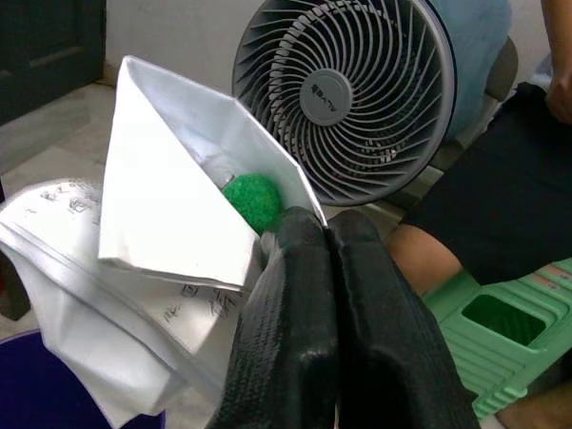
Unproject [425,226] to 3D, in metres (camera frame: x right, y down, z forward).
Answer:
(0.218, 0.019, 0.599)

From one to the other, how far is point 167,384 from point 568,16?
777mm

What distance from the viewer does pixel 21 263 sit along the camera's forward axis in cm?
9.7

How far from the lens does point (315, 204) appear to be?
0.370 ft

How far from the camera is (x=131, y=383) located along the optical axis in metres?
0.10

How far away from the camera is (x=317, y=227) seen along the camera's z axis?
9.7 centimetres

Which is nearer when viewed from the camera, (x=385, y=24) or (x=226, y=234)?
(x=226, y=234)

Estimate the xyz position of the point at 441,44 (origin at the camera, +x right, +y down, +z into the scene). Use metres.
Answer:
(0.152, -0.167, 0.372)

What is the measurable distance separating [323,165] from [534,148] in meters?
0.38

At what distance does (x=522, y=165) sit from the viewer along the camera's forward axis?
597 millimetres

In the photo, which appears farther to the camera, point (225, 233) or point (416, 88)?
point (416, 88)

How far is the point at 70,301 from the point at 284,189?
2.51 inches

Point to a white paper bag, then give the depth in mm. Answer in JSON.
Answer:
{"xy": [167, 224], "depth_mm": 87}

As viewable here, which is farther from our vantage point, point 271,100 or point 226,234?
point 271,100

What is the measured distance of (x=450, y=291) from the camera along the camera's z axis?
0.79 metres

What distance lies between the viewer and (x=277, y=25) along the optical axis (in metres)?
0.43

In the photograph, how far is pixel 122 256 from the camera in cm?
7.4
